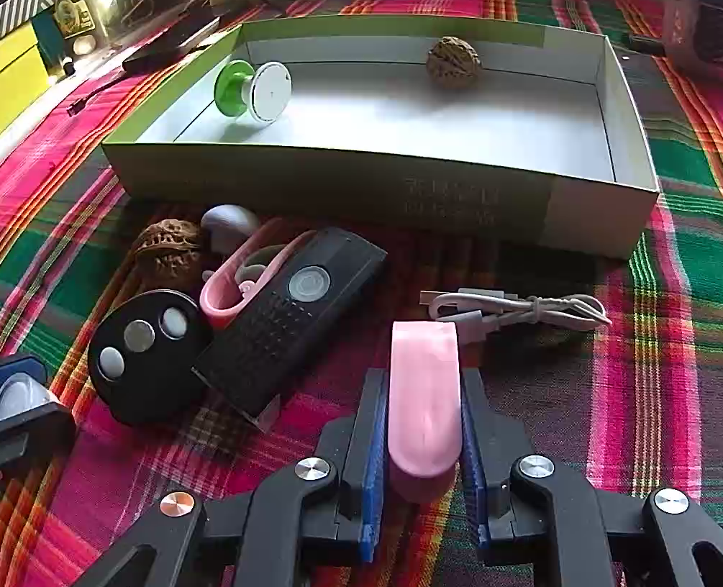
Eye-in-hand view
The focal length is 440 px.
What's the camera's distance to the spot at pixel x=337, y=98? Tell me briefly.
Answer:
Looks like 0.235 meters.
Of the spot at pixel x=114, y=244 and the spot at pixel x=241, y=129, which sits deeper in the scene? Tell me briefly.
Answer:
Farther: the spot at pixel x=241, y=129
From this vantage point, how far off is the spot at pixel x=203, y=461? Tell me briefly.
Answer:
The camera is 0.125 meters from the spot at pixel x=203, y=461.
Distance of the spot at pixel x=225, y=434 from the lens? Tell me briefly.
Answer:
0.129 meters.
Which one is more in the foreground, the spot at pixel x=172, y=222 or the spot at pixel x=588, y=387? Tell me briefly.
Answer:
The spot at pixel x=588, y=387, it seems.
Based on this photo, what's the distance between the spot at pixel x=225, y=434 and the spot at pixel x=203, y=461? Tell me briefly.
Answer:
~0.012 meters
